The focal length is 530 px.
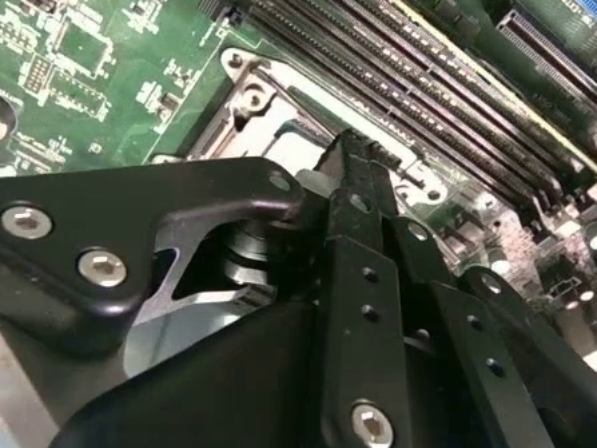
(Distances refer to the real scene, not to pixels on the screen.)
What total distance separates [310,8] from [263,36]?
20 mm

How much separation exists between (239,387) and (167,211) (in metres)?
0.032

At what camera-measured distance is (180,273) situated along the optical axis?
0.321ft

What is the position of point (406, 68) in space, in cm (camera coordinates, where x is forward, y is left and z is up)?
(17.8, -3.7, 5.3)

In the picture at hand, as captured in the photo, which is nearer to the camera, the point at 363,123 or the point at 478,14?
the point at 478,14

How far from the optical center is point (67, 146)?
0.699ft

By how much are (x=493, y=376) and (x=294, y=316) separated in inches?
1.24

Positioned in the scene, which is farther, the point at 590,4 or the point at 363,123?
the point at 363,123

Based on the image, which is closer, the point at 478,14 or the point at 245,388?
the point at 245,388

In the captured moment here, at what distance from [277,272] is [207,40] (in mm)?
102

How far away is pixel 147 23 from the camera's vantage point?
17.6cm

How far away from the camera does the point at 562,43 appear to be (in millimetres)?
163

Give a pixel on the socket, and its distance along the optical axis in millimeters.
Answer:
(262, 104), 184 millimeters

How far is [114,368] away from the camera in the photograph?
7.2 centimetres

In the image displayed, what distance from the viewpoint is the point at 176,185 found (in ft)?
0.308

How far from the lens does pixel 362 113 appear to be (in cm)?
19.2

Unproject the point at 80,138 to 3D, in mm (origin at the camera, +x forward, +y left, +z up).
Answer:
(210, 86, 34)

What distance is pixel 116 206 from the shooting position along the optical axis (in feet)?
0.271
